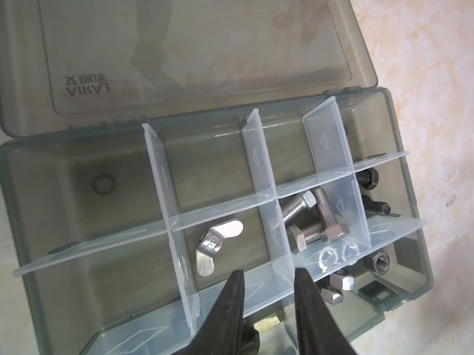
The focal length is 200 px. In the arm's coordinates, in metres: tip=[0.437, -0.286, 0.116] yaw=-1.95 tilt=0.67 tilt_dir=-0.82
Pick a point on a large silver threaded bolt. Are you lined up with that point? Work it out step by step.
Large silver threaded bolt: at (336, 231)
Spot straight below the gripper: (233, 242)
Gap right in the image ~ 0.088 m
Gap up in the image ~ 0.010 m
Image right, in the arm's axes = (cos(yaw), sin(yaw)) = (cos(-1.95), sin(-1.95)) = (-0.370, -0.929)
Image up, in the arm's axes = (-sin(yaw), cos(yaw)) = (0.929, -0.370)
Move = gap right * image right + gap up * image up = 0.088 * (-0.370, -0.929) + 0.010 * (0.929, -0.370) = (-0.023, -0.085) m
Goal = tip + move = (0.437, -0.286) + (-0.023, -0.085) = (0.414, -0.371) m
Length of the move = sqrt((-0.023)**2 + (-0.085)**2) = 0.088 m
Lined up (within 0.02 m)? 0.088 >= 0.02, so no
